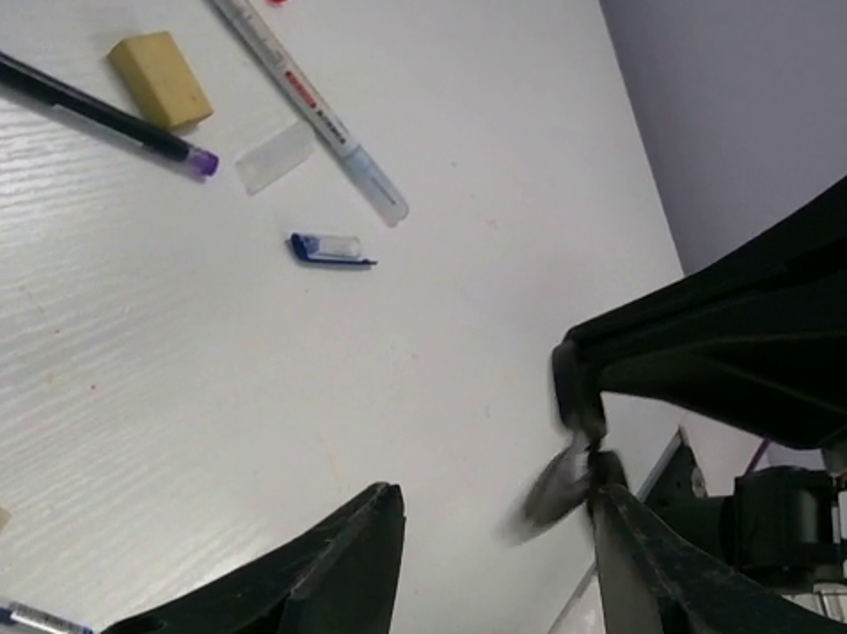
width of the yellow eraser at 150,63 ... 2.3 cm
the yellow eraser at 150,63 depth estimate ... 25.7 cm
